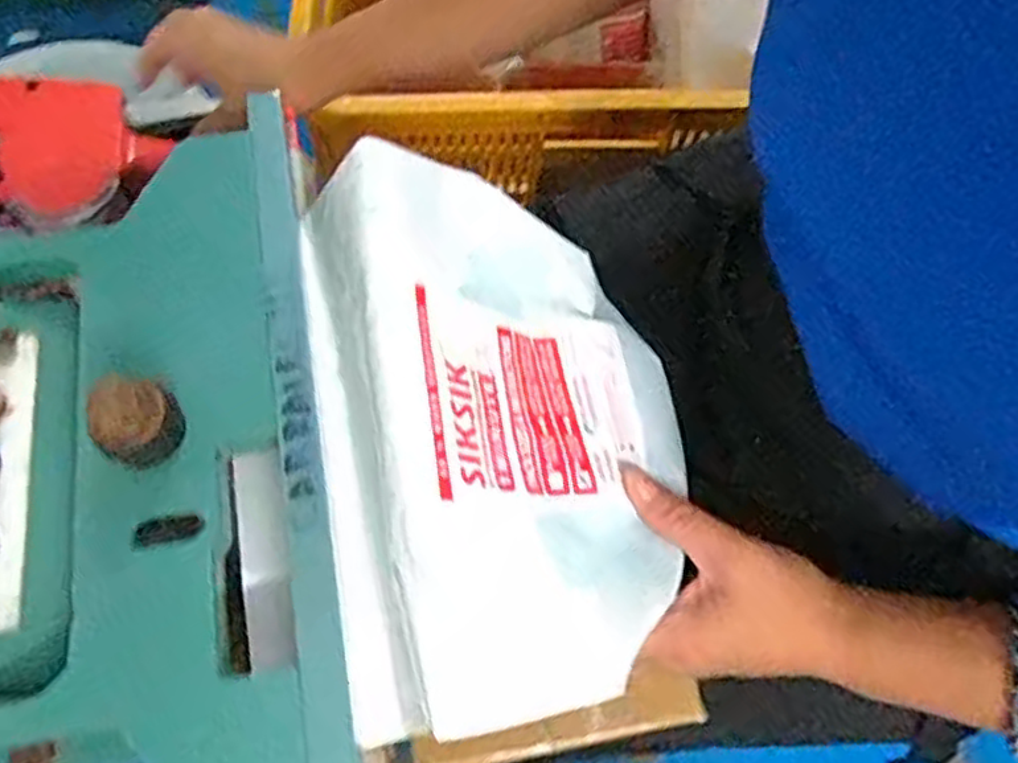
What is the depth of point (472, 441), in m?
0.319
